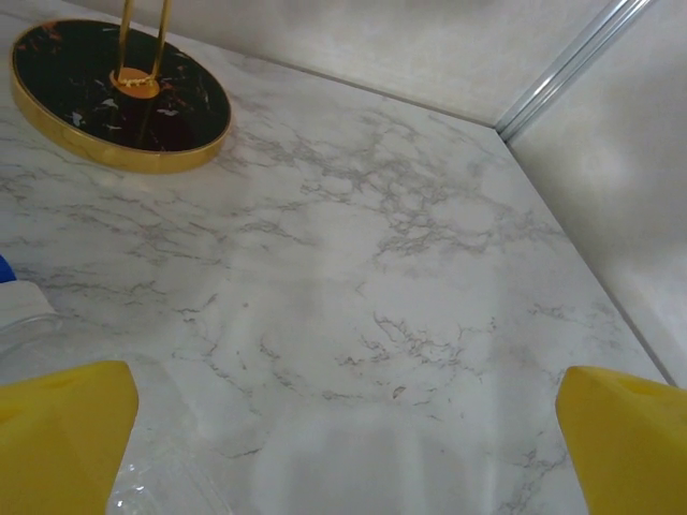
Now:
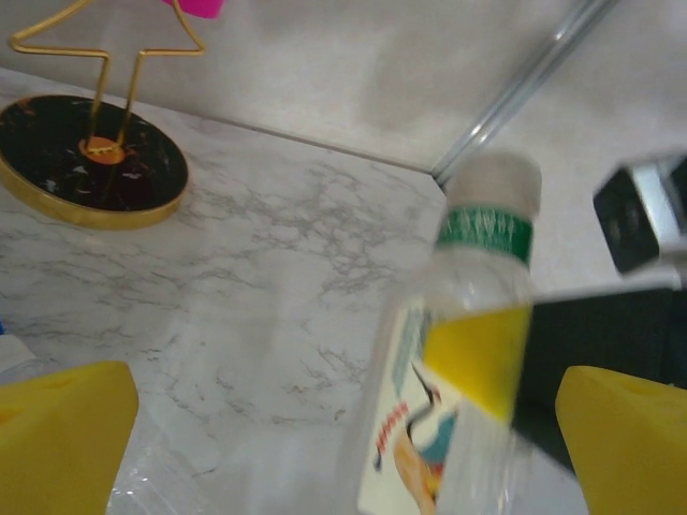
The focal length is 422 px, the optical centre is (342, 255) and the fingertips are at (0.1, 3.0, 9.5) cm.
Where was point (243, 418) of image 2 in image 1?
[290, 392]
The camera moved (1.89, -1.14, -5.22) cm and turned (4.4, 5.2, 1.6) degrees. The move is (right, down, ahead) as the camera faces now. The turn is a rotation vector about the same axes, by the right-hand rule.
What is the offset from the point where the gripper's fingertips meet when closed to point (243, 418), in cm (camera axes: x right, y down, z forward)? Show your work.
Match in image 1: (290, 392)
Lens distortion: small
With the camera's turn undone = (290, 392) rotated by (-4.4, -5.2, -1.6) degrees = (253, 433)
Parallax in y = 433 − 418 = 15 px
Pixels from centre = 433 − 255 = 178 px
Depth = (focal length × move down − pixels from centre × move ahead) / parallax = (422 × (-1.14) − 178 × (-5.22)) / 15 = (-481.08 − (-929.16)) / 15 = 448.08 / 15 = 29.9 cm
Right of the camera ≈ -7.1 cm
Down from the camera ≈ 11.7 cm
From the fingertips = (right, down, depth) − fingertips = (-7.1, 11.7, 29.9) − (0.1, 3.0, 9.5) = (-7.2, 8.7, 20.4) cm
Between the fingers? no
